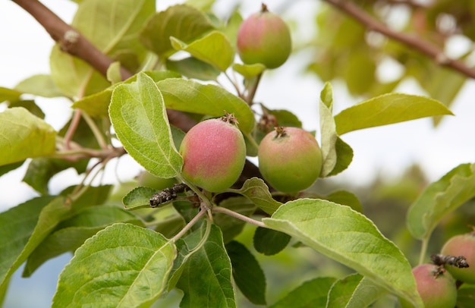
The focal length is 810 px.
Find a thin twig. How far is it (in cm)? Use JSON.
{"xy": [237, 215], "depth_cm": 38.1}
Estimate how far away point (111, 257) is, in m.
0.360
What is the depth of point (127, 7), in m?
0.531
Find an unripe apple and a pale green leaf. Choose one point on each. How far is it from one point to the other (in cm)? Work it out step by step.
Unripe apple: at (213, 153), depth: about 36.8 cm
Pale green leaf: at (388, 111), depth: about 42.1 cm
Difference in the image plane: about 9.1 cm
Depth difference = 42.1 - 36.8 = 5.3 cm
Total distance = sqrt(difference in the image plane^2 + depth difference^2) = sqrt(9.1^2 + 5.3^2) = 10.5 cm
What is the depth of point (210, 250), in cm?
38.4
